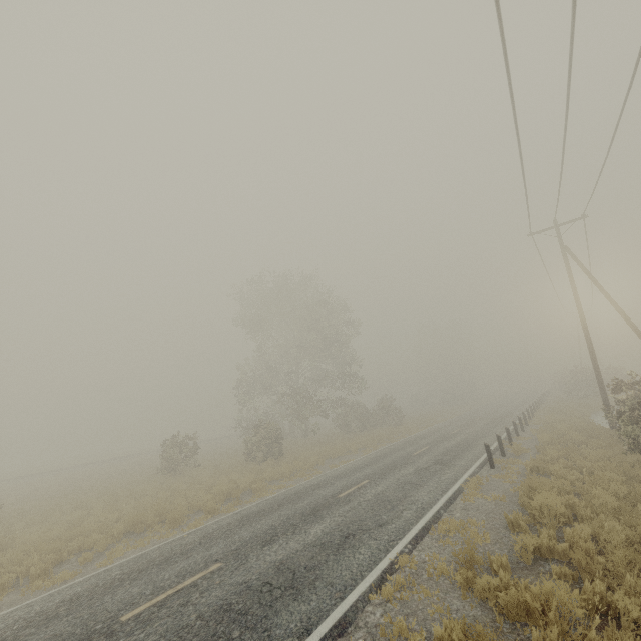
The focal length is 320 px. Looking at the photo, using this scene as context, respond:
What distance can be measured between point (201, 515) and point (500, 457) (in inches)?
542

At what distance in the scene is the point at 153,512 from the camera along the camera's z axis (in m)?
13.1

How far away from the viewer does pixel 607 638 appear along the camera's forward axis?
13.4ft

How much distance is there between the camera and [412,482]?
41.0 feet

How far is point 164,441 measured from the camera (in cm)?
2388

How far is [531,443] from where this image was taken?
17.5 m

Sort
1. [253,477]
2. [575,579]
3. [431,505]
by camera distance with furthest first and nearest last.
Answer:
1. [253,477]
2. [431,505]
3. [575,579]

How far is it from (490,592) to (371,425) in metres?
31.6

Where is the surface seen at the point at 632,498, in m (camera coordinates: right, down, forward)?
(8.46, 4.82, 8.69)

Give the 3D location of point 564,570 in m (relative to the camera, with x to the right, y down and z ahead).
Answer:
(4.46, 4.57, 5.86)

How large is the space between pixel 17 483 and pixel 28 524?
25595 mm

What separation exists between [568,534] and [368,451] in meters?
15.9

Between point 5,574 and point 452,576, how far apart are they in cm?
1276

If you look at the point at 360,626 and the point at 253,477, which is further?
the point at 253,477

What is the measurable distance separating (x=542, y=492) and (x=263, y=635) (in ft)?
24.8

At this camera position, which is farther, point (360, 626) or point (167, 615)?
point (167, 615)

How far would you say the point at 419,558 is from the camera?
285 inches

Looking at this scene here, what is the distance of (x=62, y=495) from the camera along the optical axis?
20.8m

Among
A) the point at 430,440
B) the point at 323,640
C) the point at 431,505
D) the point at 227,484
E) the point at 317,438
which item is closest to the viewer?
the point at 323,640

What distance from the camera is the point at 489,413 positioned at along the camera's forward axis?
1315 inches

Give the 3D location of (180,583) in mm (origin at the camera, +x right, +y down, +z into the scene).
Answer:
(-3109, 5851, 7133)

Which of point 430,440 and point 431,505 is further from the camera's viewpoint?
point 430,440
